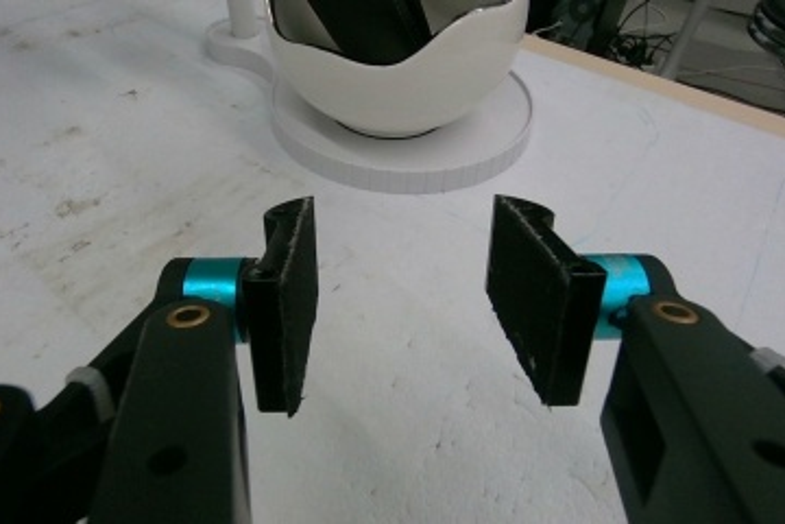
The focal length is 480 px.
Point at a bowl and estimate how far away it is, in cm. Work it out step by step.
Pixel: (395, 101)
Endpoints: (280, 68), (509, 68)
Span in pixels = 509 − 280 = 229 px
True span ≈ 11.5 cm
Depth = focal length × true span ÷ span in pixels = 480 × 11.5 ÷ 229 = 24.1 cm
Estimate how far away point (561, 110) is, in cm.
31.9
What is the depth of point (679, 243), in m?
0.236
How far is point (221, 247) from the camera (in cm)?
22.9
